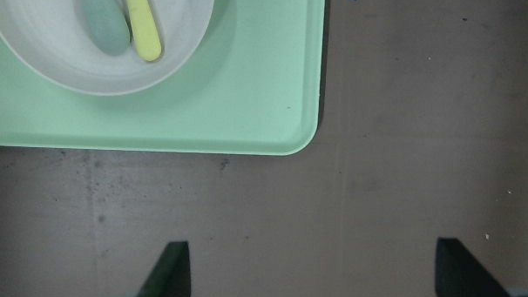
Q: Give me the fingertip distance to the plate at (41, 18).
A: roughly 0.333 metres
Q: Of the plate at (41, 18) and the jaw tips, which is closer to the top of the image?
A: the plate at (41, 18)
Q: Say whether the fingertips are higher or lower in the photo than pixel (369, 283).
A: higher
